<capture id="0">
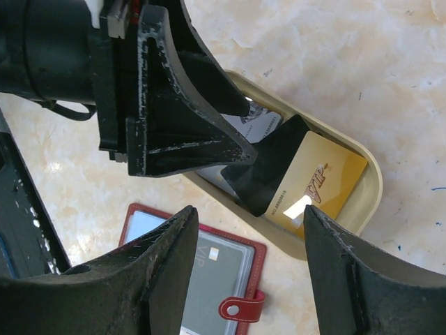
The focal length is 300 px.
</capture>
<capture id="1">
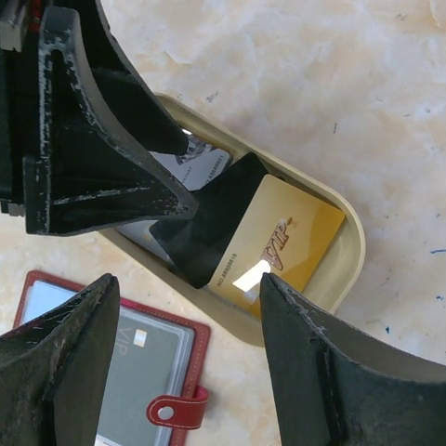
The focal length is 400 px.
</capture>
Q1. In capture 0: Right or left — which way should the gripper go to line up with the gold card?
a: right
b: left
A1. a: right

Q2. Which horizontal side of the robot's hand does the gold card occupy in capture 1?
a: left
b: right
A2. b: right

